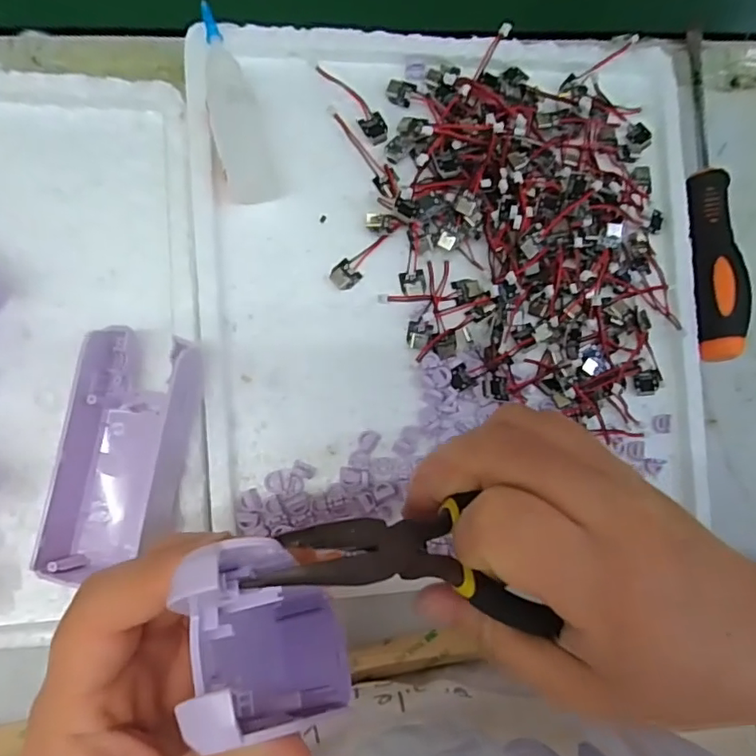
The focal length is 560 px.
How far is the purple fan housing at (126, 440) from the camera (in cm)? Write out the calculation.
Edge pixels: (133, 330), (74, 586)
Real size ≈ 11.3 cm
Size in pixels = sqrt((133 - 74)^2 + (586 - 330)^2) = 263 px
Depth = focal length * real size / size in pixels = 560 * 11.3 / 263 = 24.1 cm
